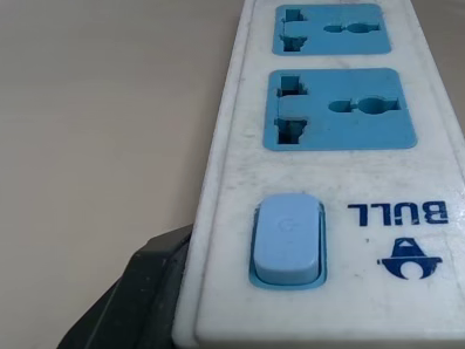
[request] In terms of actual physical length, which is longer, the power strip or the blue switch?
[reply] power strip
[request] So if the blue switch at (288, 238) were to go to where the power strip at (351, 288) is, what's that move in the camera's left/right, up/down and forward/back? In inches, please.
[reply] right 0.4; down 0.3; back 0.1
